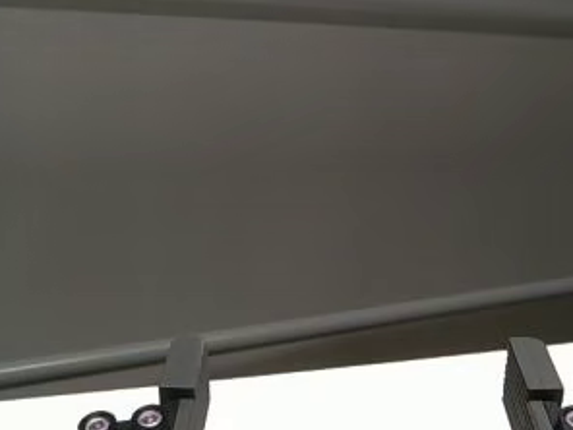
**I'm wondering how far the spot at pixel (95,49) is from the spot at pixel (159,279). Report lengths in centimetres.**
28.7

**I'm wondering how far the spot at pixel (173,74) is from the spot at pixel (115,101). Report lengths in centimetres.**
7.2

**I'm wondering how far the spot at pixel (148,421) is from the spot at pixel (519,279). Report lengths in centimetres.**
112.5

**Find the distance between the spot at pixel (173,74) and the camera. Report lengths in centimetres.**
86.0

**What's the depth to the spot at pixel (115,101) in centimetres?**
84.3

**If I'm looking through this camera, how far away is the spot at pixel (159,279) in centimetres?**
93.5

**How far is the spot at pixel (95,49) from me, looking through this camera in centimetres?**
81.7

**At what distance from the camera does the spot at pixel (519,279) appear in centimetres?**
119.6

